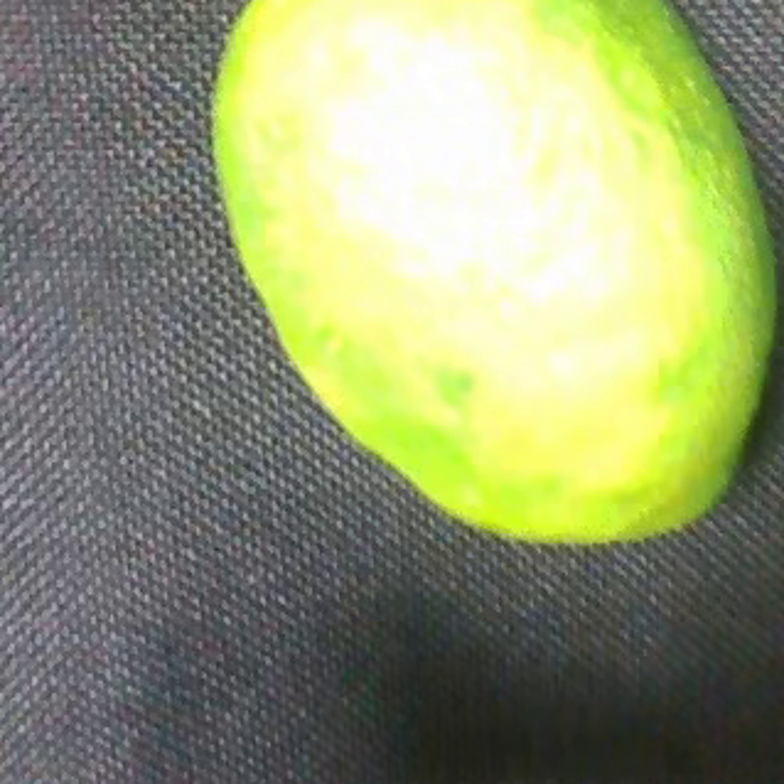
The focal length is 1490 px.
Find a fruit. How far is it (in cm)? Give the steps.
Pixel: (487, 185)
Edge pixels: (215, 111), (772, 300)
Span in pixels = sqrt((772 - 215)^2 + (300 - 111)^2) = 588 px
True span ≈ 7.1 cm
Distance = focal length * true span / span in pixels = 1490 * 7.1 / 588 = 18.0 cm
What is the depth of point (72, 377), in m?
0.226
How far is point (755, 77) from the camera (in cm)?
22.7
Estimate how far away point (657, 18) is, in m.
0.185
